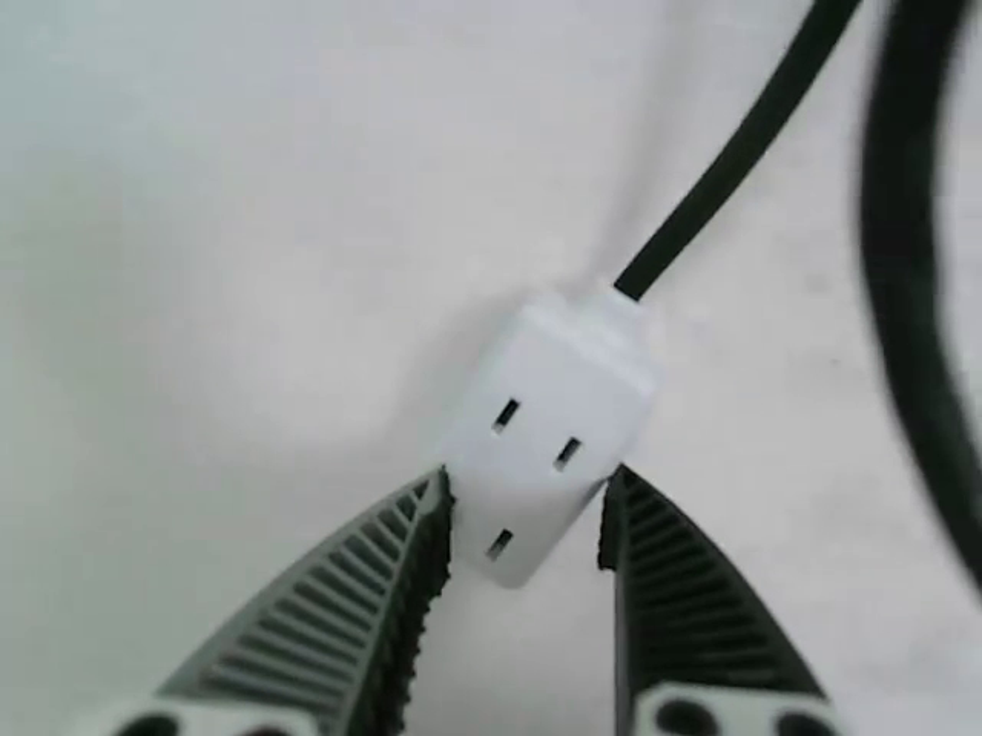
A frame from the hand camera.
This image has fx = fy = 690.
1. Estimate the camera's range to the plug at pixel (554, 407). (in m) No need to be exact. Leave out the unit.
0.12
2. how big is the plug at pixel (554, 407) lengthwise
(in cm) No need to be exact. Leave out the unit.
6
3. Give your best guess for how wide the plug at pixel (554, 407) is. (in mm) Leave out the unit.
30
